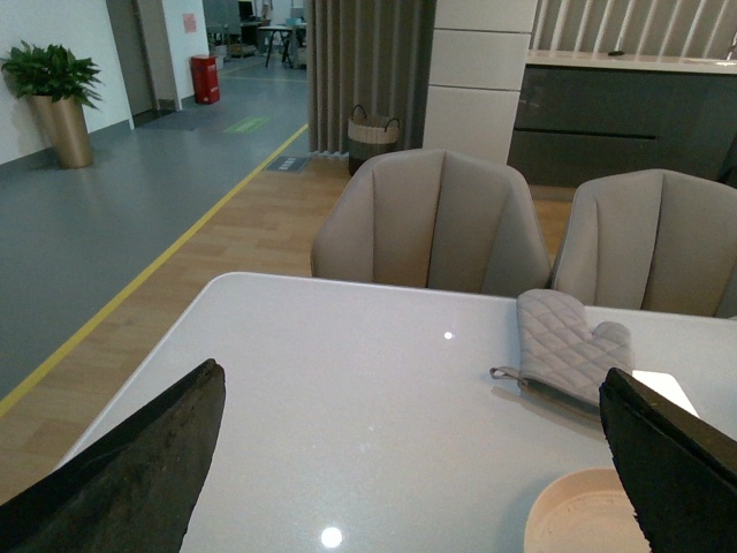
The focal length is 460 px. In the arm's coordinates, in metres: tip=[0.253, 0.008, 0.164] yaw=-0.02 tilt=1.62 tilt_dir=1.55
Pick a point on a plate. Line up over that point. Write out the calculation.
Plate: at (582, 513)
Where the gripper would land: below the image
Offset right in the image: about 0.206 m
Offset up in the image: about 0.201 m
Image right, in the arm's axes = (cos(yaw), sin(yaw)) = (cos(-0.02), sin(-0.02)) = (1.000, -0.020)
Image up, in the arm's axes = (-sin(yaw), cos(yaw)) = (0.020, 1.000)
Move = offset right * image right + offset up * image up = 0.206 * (1.000, -0.020) + 0.201 * (0.020, 1.000) = (0.210, 0.197) m
Target = tip + move = (0.253, 0.008) + (0.210, 0.197) = (0.463, 0.205) m
Length of the move = sqrt(0.210^2 + 0.197^2) = 0.288 m
Already lined up (within 0.02 m)? 0.288 >= 0.02, so no
